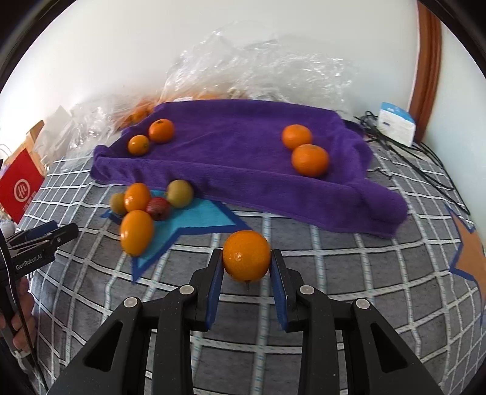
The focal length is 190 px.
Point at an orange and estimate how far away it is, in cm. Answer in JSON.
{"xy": [245, 250], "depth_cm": 10.4}
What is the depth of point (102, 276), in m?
0.124
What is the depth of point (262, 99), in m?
0.308
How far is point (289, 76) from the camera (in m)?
0.314
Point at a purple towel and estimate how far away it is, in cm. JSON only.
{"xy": [227, 147], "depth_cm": 24.1}
